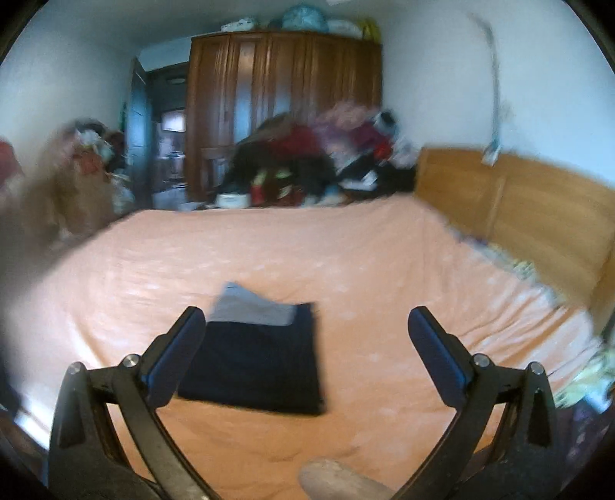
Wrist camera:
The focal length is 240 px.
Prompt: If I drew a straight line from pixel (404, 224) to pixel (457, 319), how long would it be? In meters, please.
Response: 0.506

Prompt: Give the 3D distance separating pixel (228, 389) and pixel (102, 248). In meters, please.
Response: 0.876

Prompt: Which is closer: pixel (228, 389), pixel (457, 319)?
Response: pixel (228, 389)

